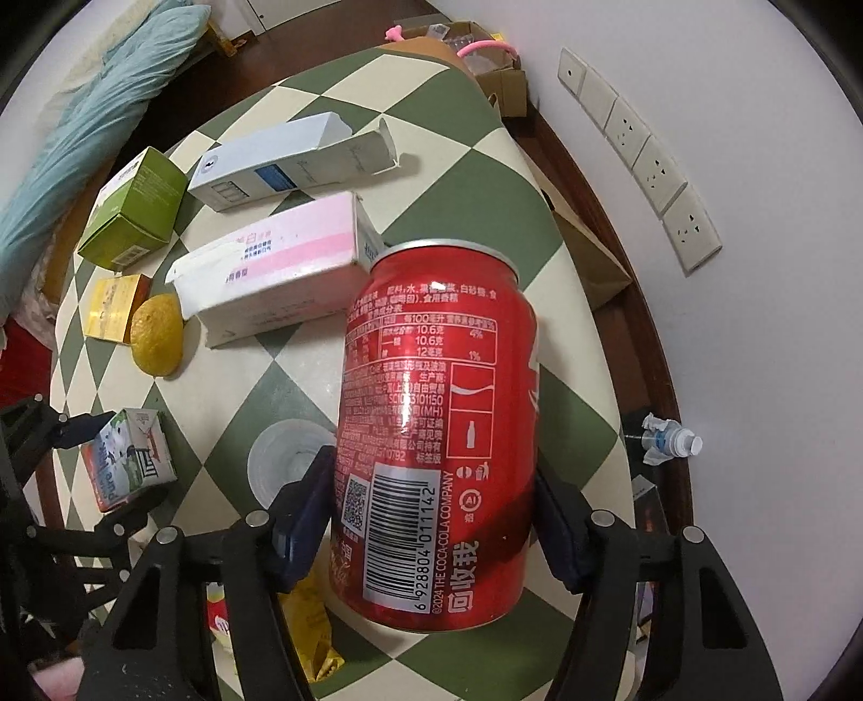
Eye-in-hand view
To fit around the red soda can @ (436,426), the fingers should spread 2 in.
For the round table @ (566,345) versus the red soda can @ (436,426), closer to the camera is the red soda can.
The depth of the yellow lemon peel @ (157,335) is 6 in.
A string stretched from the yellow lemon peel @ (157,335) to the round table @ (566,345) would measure 9 in.
